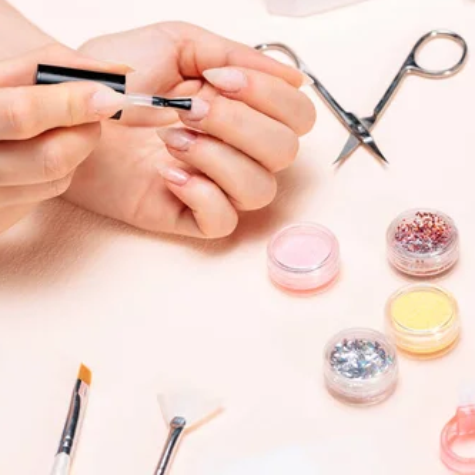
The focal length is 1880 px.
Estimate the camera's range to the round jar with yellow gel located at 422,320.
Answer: 706 mm
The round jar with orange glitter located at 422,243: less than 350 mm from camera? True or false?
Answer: false
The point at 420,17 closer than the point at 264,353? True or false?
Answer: false
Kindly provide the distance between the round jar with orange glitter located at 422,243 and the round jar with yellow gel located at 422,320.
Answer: 36 mm
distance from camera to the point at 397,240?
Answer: 736 mm
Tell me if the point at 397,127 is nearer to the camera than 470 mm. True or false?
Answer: false
